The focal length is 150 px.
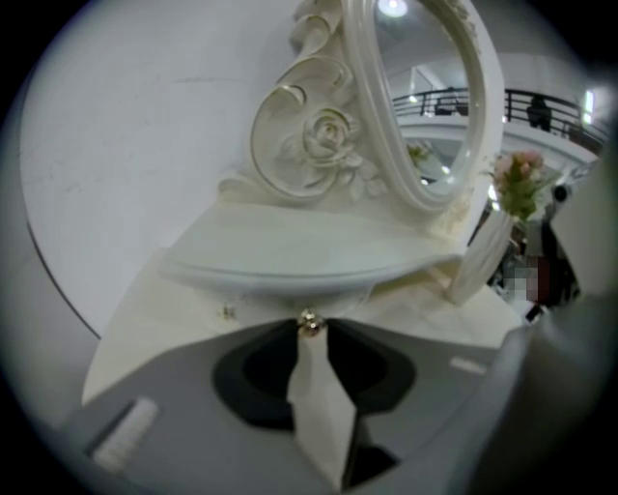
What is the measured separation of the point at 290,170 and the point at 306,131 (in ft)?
0.15

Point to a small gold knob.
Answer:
(309, 322)

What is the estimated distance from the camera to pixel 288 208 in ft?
0.60

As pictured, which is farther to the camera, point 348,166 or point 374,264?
point 348,166

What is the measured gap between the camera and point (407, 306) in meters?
0.20

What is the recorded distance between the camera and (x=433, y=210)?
26.0 centimetres

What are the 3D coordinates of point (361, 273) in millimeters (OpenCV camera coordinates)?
(34, 17, 91)

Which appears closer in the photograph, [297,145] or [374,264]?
[374,264]

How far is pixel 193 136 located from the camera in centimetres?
12.8

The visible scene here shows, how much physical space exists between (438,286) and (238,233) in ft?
1.31

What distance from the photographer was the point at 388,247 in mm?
147

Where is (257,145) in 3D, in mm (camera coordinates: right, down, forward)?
(-55, -108, 131)

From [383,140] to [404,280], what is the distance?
25.5cm

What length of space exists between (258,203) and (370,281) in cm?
14.9

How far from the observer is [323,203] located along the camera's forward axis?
19.6cm

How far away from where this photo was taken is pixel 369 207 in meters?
0.23

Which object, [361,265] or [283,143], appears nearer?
[361,265]

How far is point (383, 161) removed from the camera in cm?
18.3
